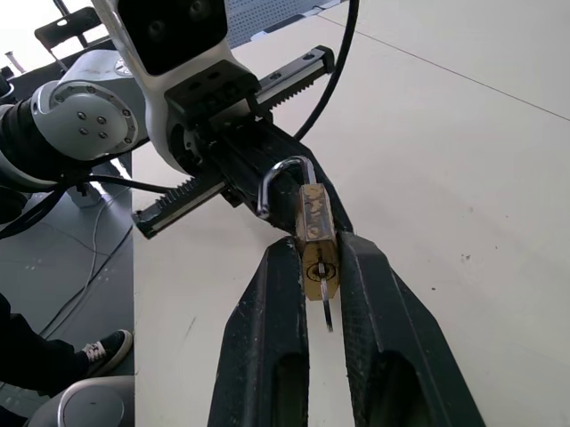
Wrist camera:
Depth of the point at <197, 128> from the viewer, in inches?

~5.8 inches.

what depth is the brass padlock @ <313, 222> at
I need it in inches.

~3.7 inches.

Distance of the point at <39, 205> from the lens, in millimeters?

~275 millimeters.

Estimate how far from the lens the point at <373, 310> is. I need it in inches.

~2.6 inches.

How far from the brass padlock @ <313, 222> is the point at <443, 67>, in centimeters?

~37.8 centimeters.

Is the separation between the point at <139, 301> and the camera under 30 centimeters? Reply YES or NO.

YES.

